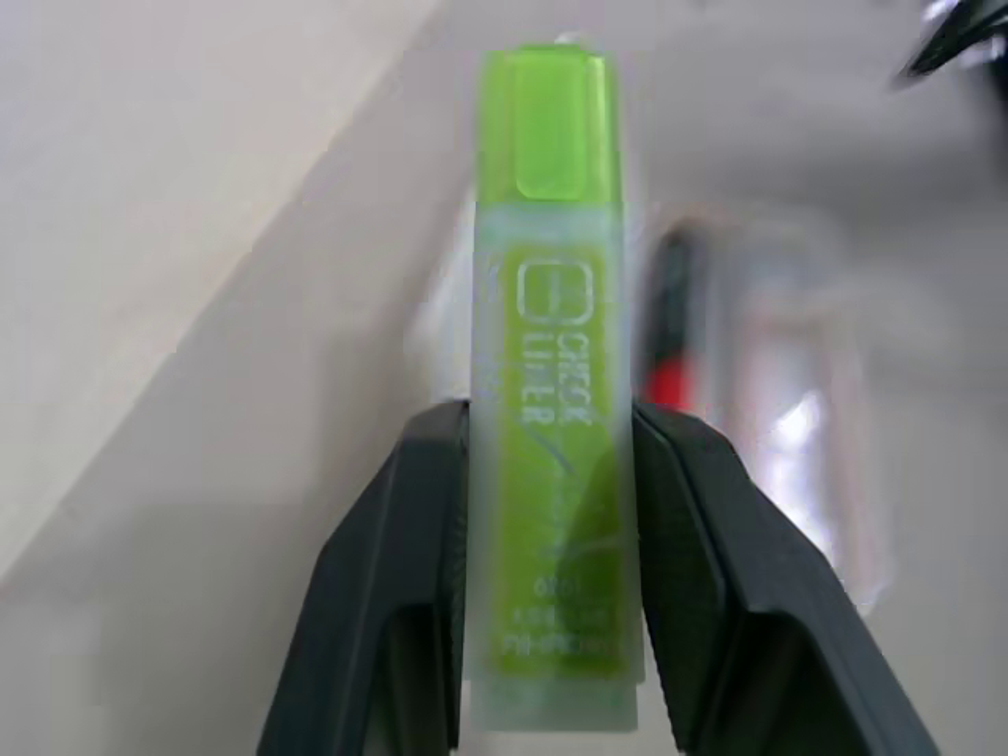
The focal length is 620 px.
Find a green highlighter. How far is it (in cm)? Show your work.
Location: (555, 396)
Endpoints: (471, 388), (627, 388)
Span in pixels = 627 - 471 = 156 px
Actual span ≈ 2.1 cm
Depth = focal length × actual span / span in pixels = 620 × 2.1 / 156 = 8.3 cm
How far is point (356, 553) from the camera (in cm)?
6.3
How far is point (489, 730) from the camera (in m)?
0.077
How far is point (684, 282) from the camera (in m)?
0.270
